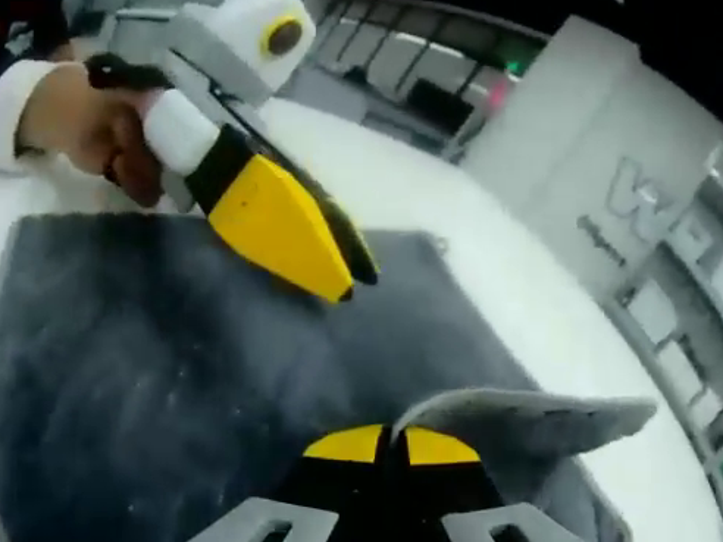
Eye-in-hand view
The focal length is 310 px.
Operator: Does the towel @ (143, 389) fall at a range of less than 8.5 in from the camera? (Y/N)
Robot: Y
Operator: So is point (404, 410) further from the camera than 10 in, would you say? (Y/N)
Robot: N
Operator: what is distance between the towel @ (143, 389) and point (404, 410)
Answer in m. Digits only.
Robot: 0.13
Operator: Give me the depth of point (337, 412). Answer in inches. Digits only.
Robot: 5
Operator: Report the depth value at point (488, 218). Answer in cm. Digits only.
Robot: 64
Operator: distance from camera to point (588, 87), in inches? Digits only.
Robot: 64
